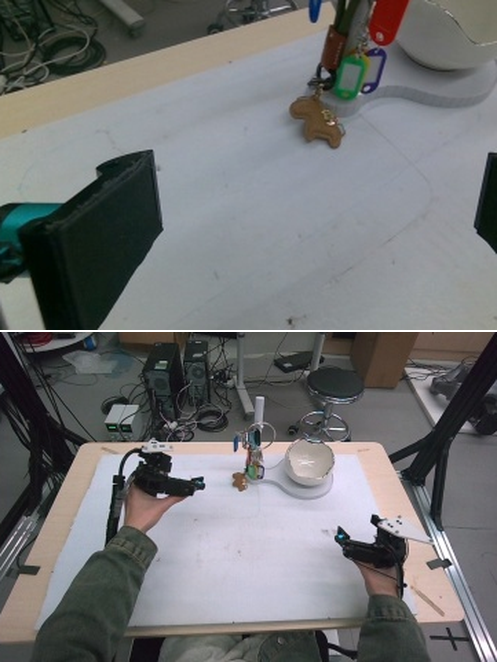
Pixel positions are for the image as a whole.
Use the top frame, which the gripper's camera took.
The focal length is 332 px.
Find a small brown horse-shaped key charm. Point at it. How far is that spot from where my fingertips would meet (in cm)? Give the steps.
Where the fingertips would meet: pixel (314, 165), depth ≈ 11.2 cm
Small brown horse-shaped key charm: pixel (317, 119), depth ≈ 30.1 cm
Ahead = object depth − fingertip depth = 30.1 − 11.2 = 18.9 cm
Right of the fingertips ≈ 2.0 cm
Down from the fingertips ≈ -3.0 cm
Total distance = √(ahead² + right² + down²) = √(18.9² + 2.0² + (-3.0)²) = 19.2 cm
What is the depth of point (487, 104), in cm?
36.1
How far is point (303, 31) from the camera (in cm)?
44.6
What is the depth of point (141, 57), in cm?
38.0
